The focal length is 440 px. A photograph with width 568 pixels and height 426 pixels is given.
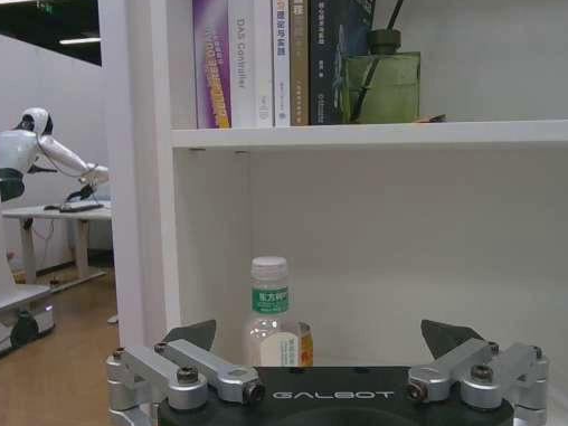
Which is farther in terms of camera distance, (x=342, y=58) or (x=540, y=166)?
(x=540, y=166)

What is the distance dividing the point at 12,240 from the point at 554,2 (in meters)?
4.066

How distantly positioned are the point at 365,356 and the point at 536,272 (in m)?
0.280

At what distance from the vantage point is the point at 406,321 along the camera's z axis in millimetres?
662

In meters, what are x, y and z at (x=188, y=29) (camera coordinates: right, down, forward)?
(-0.108, -0.207, 0.503)

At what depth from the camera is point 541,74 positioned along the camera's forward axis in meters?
0.580

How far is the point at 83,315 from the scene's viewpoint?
10.242ft

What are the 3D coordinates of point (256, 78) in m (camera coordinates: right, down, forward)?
(-0.030, -0.149, 0.493)

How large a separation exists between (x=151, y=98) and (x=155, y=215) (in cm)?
19.7

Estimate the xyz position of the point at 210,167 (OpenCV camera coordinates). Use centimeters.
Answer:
(-9.3, -5.8, 56.4)

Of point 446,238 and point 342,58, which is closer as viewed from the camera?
point 342,58

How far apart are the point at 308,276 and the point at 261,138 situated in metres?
0.310

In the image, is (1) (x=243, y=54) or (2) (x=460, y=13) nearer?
(1) (x=243, y=54)

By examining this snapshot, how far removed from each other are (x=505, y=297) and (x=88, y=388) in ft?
6.782

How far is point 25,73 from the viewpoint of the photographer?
4.167m

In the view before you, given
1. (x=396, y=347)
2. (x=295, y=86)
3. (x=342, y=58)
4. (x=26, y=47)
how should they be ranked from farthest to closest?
(x=26, y=47), (x=396, y=347), (x=342, y=58), (x=295, y=86)

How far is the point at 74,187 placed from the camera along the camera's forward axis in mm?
4495

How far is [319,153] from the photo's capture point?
0.668 metres

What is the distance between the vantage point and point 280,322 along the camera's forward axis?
1.579 ft

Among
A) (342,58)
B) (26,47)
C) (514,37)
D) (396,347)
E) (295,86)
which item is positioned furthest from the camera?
(26,47)

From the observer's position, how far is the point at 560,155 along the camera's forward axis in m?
0.583

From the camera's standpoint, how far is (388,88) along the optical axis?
51.5 cm

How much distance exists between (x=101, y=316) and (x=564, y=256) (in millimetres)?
3074
